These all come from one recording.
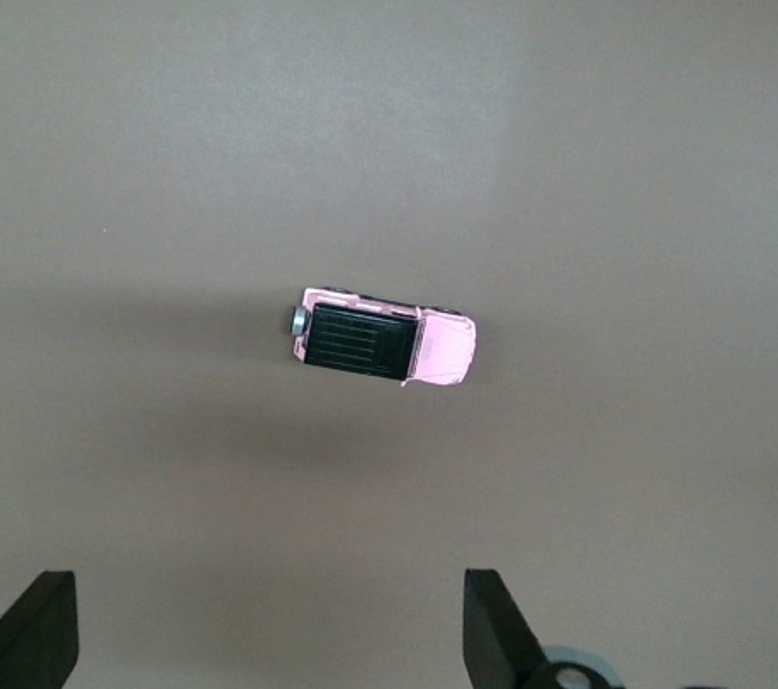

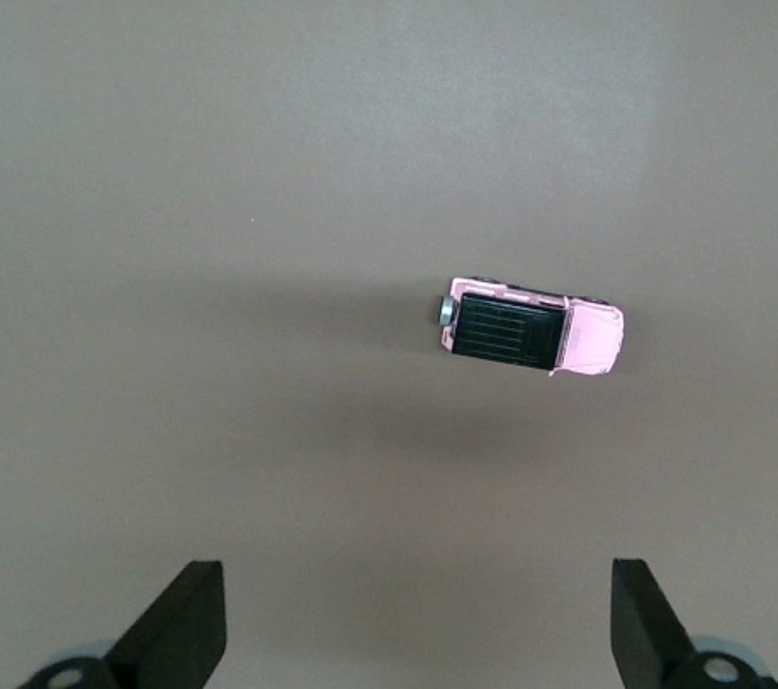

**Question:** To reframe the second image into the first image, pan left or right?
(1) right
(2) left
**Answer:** (1)

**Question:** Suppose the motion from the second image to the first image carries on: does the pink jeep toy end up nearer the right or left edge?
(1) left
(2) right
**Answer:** (1)

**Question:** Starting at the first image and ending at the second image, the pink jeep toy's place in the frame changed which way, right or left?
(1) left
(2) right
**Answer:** (2)

